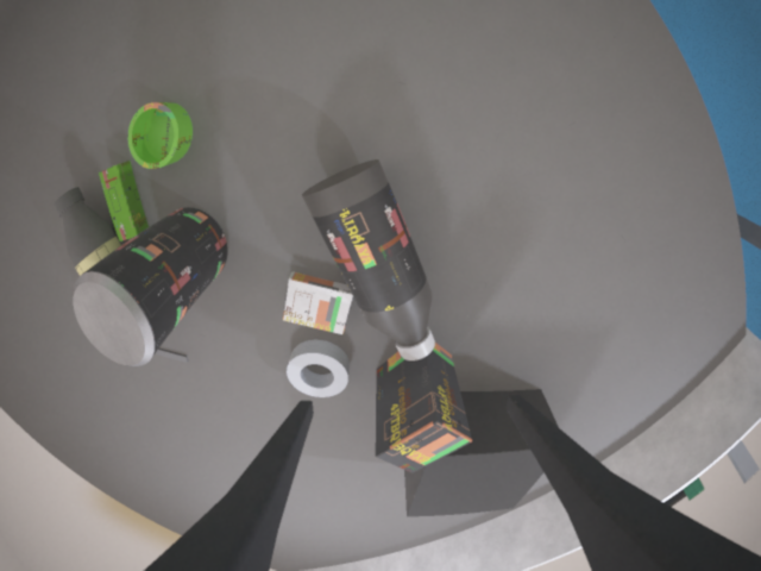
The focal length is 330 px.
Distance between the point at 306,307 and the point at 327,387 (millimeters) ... 87
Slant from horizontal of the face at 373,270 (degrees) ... 1
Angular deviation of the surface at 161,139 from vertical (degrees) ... 90
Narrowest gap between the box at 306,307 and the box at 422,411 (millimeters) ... 55
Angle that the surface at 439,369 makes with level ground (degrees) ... 90
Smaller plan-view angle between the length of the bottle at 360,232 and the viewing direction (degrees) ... 22
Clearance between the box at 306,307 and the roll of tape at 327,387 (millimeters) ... 21
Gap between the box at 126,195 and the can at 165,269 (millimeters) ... 17
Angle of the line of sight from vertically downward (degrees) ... 29
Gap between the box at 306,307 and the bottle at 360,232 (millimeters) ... 8
